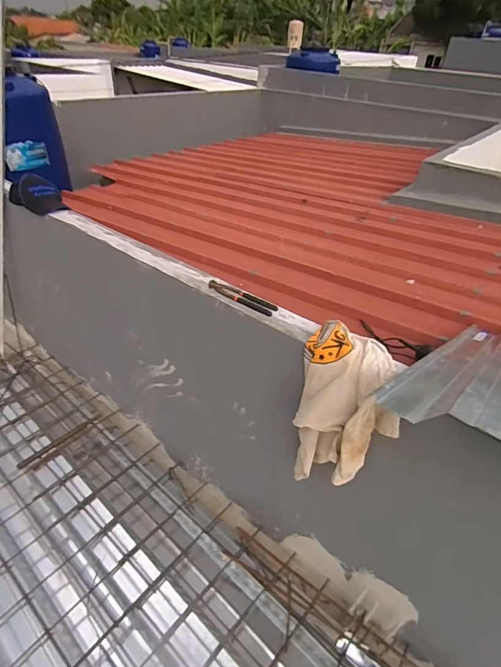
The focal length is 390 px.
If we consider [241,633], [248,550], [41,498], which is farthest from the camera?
[41,498]

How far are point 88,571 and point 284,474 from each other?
34.79 inches

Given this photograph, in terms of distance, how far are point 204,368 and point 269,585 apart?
0.868 m

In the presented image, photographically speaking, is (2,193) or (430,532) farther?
(2,193)

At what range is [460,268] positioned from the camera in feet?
7.014

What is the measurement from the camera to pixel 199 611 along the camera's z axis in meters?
1.462

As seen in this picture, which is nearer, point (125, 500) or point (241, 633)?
point (241, 633)

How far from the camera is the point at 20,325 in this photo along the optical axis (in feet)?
8.017

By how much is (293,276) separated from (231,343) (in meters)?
0.685

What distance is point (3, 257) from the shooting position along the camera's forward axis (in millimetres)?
2083

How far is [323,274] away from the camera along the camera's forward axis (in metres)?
1.998

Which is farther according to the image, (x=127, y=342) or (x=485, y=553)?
(x=127, y=342)

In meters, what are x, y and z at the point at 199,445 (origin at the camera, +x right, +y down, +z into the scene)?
(-0.229, 0.502, 1.721)

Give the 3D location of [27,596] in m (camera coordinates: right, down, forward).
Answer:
(-0.835, 0.987, 1.445)

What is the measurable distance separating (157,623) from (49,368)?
1622mm

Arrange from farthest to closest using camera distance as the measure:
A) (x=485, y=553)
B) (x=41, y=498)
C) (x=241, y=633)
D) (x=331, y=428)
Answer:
1. (x=41, y=498)
2. (x=241, y=633)
3. (x=485, y=553)
4. (x=331, y=428)

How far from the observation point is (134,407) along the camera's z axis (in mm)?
1965

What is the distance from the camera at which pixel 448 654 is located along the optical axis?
125.5 centimetres

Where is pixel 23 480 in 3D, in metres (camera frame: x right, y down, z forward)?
(-1.088, 0.703, 1.846)

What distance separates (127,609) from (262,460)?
0.708 m

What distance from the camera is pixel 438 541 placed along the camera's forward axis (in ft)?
4.141

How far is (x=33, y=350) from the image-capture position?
257.5 cm

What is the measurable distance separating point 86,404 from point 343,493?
1.520 m
